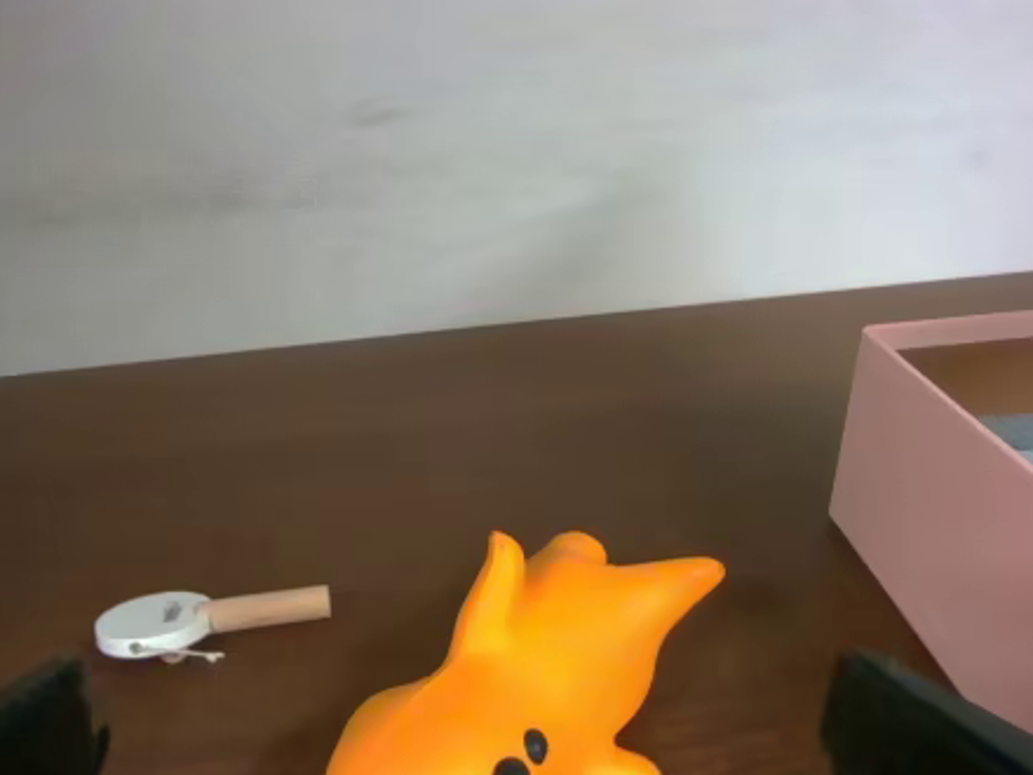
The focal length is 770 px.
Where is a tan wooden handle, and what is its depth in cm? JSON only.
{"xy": [287, 607], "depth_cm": 34.0}
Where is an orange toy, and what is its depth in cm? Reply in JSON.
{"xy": [475, 743], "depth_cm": 21.4}
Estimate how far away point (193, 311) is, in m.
0.605
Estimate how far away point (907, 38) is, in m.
0.530
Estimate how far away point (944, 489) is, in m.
0.279
